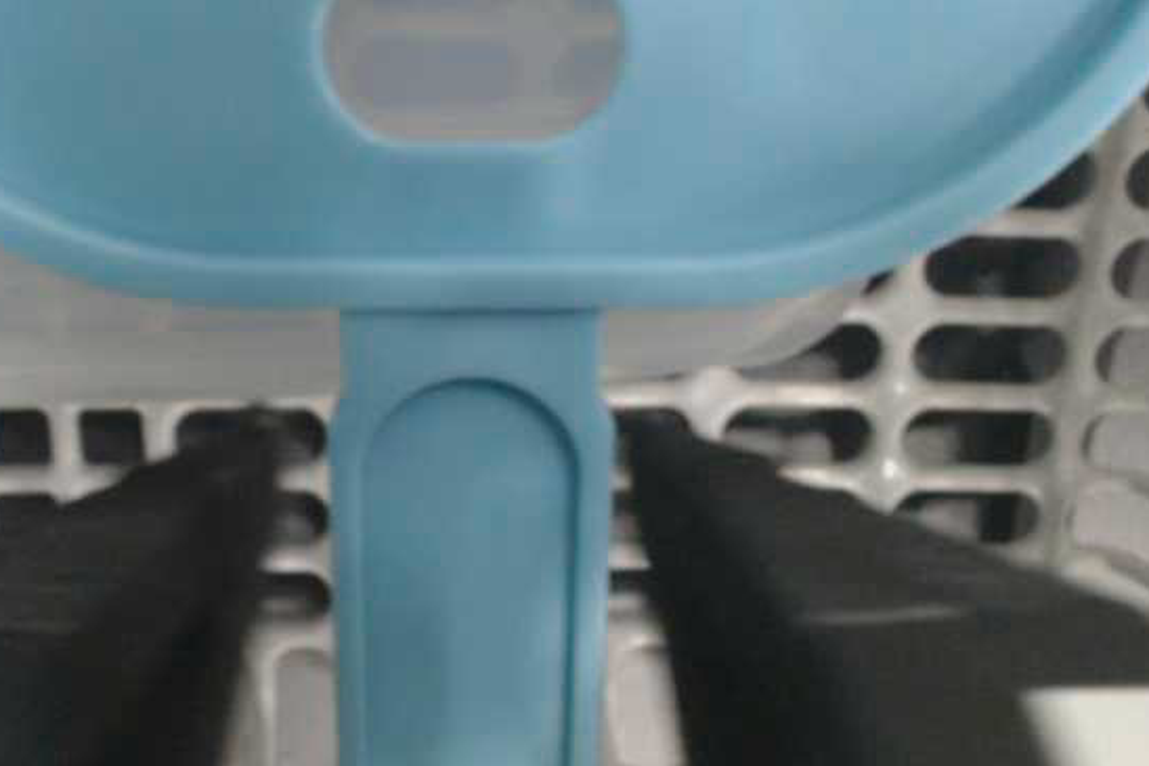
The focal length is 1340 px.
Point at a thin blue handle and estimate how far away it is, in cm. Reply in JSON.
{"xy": [468, 590], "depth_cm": 12.4}
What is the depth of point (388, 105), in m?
0.110
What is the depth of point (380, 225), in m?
0.112
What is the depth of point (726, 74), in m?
0.108
